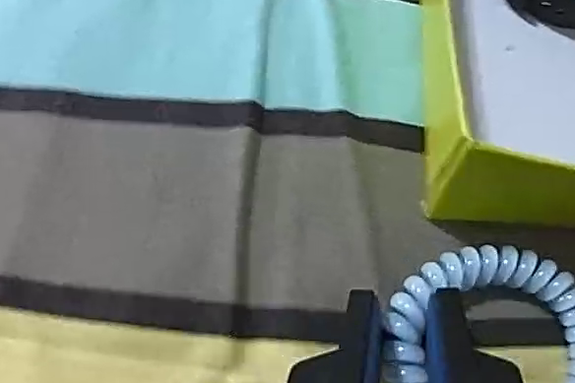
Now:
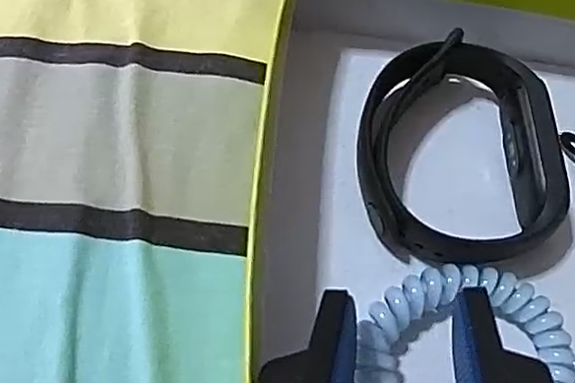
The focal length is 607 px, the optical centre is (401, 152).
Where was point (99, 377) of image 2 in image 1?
[288, 75]
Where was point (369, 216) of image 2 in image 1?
out of view
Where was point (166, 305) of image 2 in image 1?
[345, 30]
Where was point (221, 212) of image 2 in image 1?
out of view
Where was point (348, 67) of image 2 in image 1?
out of view
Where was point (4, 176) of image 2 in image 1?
out of view
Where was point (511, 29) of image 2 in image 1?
out of view
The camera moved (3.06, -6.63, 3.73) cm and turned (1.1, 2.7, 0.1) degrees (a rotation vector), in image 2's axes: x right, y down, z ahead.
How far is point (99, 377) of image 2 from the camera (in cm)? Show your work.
In image 1: (288, 75)
Lens distortion: too large to triangulate
Depth ≈ 11.6 cm
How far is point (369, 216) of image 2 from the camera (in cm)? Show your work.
In image 1: out of view, so can't triangulate
Depth ≈ 15.2 cm
